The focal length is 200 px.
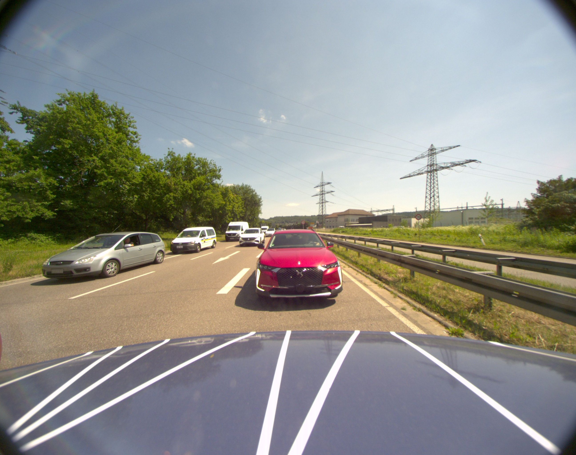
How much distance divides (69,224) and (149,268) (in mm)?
16967

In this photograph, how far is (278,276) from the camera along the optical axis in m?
3.74

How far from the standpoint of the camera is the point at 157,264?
9.49 m

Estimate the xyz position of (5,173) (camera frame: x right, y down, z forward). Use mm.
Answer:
(-20239, -3972, 14411)

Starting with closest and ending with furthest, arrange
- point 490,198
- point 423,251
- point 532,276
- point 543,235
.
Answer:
1. point 532,276
2. point 423,251
3. point 543,235
4. point 490,198

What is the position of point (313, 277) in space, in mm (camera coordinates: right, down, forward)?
(460, 880, 3746)

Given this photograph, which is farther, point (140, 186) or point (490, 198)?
point (490, 198)

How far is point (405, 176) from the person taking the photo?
61.3m

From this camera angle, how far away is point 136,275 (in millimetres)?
7870

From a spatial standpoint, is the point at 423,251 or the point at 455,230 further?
the point at 455,230

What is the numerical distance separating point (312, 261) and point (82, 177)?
24173 millimetres

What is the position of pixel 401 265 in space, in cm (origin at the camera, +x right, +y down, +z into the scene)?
(275, 88, 497)

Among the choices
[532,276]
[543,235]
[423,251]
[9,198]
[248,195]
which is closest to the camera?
[532,276]

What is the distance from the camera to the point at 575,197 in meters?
17.8

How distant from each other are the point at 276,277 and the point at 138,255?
751 centimetres

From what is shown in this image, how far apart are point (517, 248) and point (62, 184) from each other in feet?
122

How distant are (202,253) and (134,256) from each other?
6.60 meters

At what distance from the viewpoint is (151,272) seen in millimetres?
8404

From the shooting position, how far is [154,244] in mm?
9516

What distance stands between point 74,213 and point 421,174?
71246 mm

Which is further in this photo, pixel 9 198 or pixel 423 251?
pixel 9 198

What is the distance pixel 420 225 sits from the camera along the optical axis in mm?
35024

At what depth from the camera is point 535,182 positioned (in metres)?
22.6
